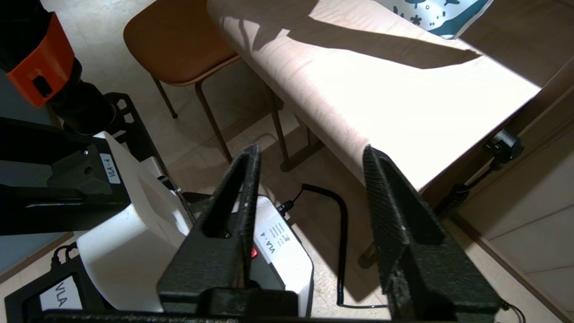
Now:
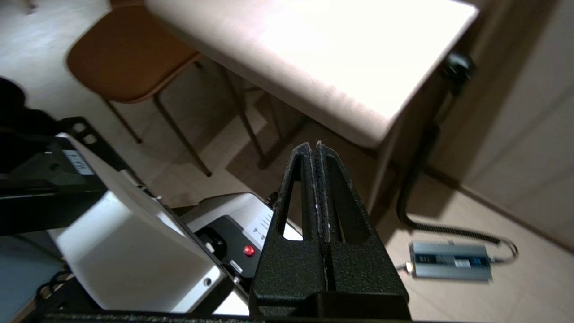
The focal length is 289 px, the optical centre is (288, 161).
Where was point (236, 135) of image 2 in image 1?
[267, 131]
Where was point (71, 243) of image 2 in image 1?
[88, 246]
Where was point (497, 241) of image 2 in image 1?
[508, 307]
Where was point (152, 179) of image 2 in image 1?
[178, 156]
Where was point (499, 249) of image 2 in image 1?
[508, 316]
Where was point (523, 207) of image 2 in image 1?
[543, 280]
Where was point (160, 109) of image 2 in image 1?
[200, 96]
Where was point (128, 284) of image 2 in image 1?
[130, 282]
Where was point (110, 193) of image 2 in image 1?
[131, 205]
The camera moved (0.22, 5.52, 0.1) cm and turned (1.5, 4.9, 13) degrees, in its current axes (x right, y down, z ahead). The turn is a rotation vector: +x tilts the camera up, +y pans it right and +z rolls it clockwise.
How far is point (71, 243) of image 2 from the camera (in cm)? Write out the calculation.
Same point in image 1: (88, 246)
Lens distortion: small
With the camera's turn undone = (88, 246) rotated by (-1.5, -4.9, -13) degrees = (75, 309)
Shift in y = 309 − 243 = 66 px
Pixels from centre = 309 − 161 = 148 px
Depth = (focal length × move down − pixels from centre × move ahead) / shift = (289 × 5.52 − 148 × 0.1) / 66 = (1595.28 − 14.8) / 66 = 1580.48 / 66 = 23.9 cm
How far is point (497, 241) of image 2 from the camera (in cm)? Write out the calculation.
Same point in image 1: (508, 307)
Lens distortion: small
With the camera's turn undone = (508, 307) rotated by (-1.5, -4.9, -13) degrees = (499, 259)
Shift in y = 259 − 241 = 18 px
Pixels from centre = 259 − 161 = 98 px
Depth = (focal length × move down − pixels from centre × move ahead) / shift = (289 × 5.52 − 98 × 0.1) / 18 = (1595.28 − 9.8) / 18 = 1585.48 / 18 = 88.1 cm
